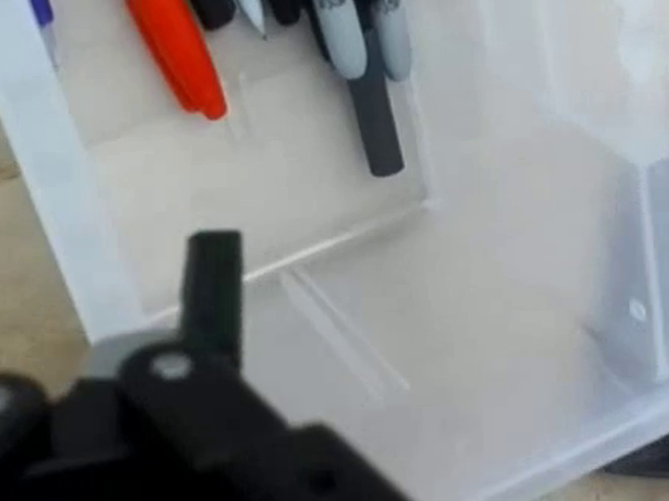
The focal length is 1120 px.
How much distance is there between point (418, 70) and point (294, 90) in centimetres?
4.3

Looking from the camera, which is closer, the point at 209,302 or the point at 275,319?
the point at 209,302

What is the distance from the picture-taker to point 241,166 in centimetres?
35.0

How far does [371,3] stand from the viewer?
332 millimetres

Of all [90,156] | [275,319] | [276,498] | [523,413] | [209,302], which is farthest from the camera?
[275,319]

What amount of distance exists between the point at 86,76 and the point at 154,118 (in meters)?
0.025

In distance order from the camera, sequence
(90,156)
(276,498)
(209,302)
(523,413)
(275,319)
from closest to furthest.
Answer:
(276,498), (209,302), (523,413), (90,156), (275,319)

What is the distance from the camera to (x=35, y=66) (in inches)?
7.84

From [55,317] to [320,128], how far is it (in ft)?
0.337

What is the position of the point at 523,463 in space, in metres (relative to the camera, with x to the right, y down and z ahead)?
(0.046, 0.052, 0.283)

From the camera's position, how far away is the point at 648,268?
29.3 cm

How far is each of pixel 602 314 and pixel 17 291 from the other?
173 millimetres

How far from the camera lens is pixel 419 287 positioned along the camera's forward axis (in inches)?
14.20

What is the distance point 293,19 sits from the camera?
0.329 m

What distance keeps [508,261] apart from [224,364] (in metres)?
0.254

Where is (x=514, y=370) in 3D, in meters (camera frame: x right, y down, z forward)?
(0.049, 0.033, 0.316)

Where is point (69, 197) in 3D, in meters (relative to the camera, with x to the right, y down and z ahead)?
(-0.051, -0.010, 0.210)

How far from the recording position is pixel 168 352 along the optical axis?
0.123m

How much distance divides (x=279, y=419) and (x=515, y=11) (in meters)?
0.253

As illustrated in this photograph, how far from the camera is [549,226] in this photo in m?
0.343

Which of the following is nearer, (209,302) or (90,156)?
(209,302)

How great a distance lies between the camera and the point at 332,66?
0.337 metres

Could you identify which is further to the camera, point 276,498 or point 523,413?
point 523,413
